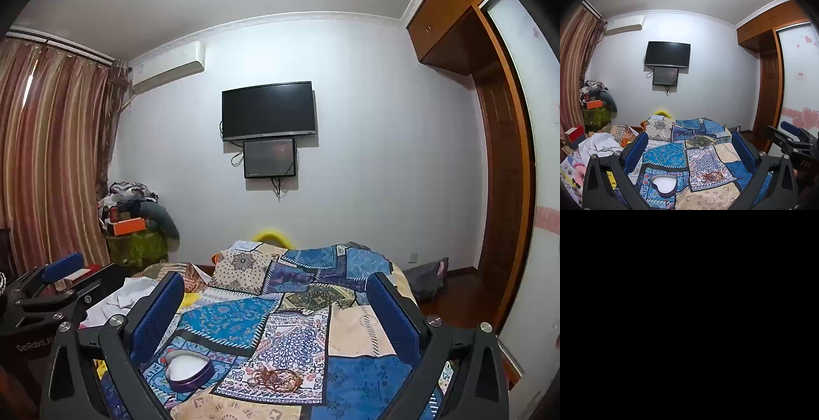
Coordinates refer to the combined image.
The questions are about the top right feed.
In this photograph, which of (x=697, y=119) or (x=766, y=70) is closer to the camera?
(x=697, y=119)

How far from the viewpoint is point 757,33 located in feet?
3.637

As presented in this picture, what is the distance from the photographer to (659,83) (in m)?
1.496

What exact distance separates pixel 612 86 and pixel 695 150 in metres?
1.776

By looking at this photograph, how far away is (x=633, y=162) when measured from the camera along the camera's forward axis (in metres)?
0.073

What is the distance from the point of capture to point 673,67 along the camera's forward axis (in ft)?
5.004

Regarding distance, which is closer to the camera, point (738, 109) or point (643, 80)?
point (643, 80)

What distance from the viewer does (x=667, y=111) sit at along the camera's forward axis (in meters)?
1.674

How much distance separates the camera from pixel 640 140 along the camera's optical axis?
0.095m

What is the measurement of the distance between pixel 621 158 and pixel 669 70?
156.6cm

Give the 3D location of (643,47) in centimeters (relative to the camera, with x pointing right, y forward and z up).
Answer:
(-81.7, 139.7, 99.2)

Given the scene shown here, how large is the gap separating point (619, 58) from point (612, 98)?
0.734 meters

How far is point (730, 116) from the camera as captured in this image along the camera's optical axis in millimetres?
1959

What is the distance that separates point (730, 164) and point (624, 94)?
5.820 ft

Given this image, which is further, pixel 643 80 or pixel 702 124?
pixel 643 80

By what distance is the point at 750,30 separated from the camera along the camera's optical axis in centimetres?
124.8

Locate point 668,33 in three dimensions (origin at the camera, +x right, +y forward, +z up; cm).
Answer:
(-38.9, 143.7, 126.2)
